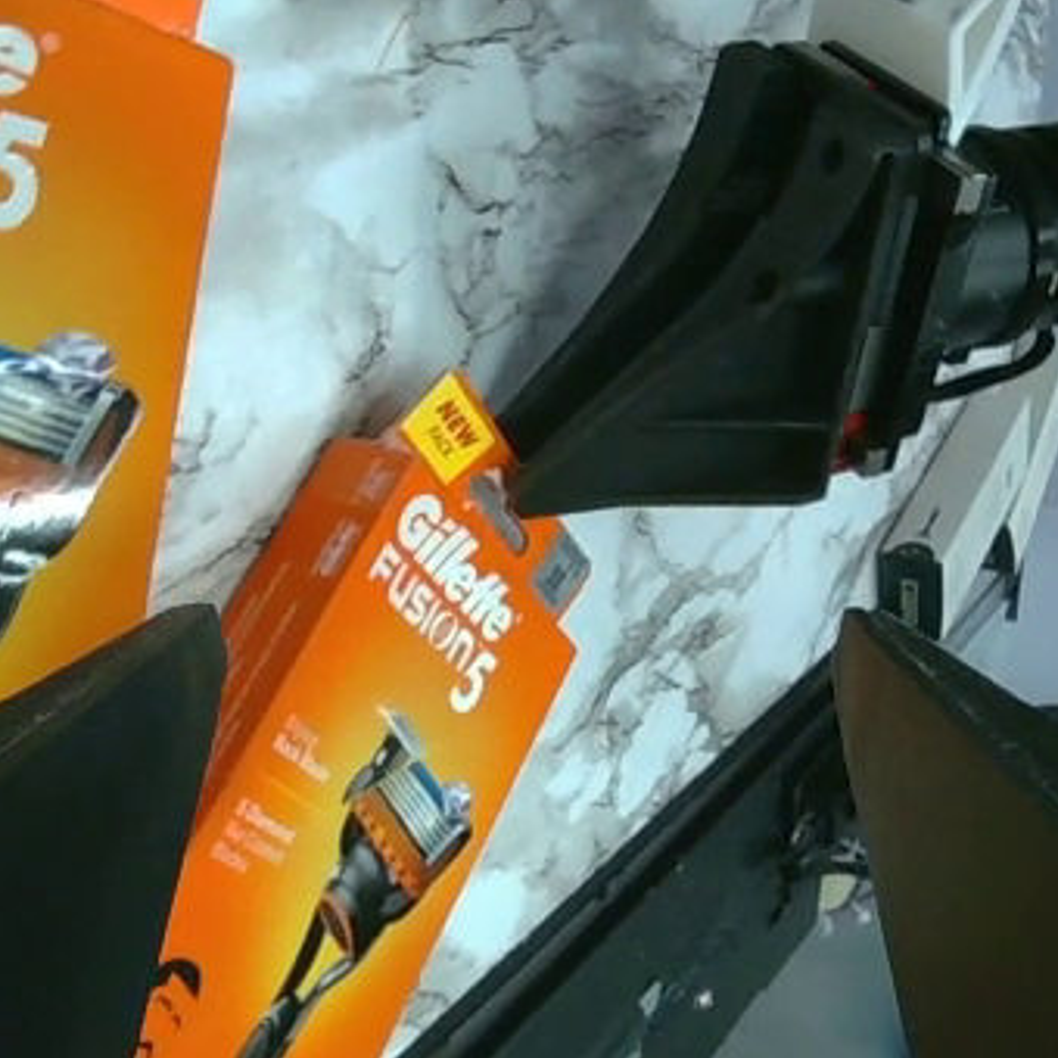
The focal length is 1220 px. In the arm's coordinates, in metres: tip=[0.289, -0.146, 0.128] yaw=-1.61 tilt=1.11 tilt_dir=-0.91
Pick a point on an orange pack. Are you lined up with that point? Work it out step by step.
Orange pack: pixel (393, 627)
Where the gripper would land if lowered vertically: (68, 517)
Offset right in the image ~ 0.079 m
Offset up in the image ~ -0.046 m
Image right, in the arm's axes = (cos(yaw), sin(yaw)) = (cos(-1.61), sin(-1.61)) = (-0.039, -0.999)
Image up, in the arm's axes = (-sin(yaw), cos(yaw)) = (0.999, -0.039)
Move = offset right * image right + offset up * image up = 0.079 * (-0.039, -0.999) + (-0.046) * (0.999, -0.039) = (-0.049, -0.077) m
Target = tip + move = (0.289, -0.146) + (-0.049, -0.077) = (0.240, -0.223) m
Distance to move = sqrt((-0.049)**2 + (-0.077)**2) = 0.091 m
Lined up (within 0.02 m)? 0.091 >= 0.02, so no
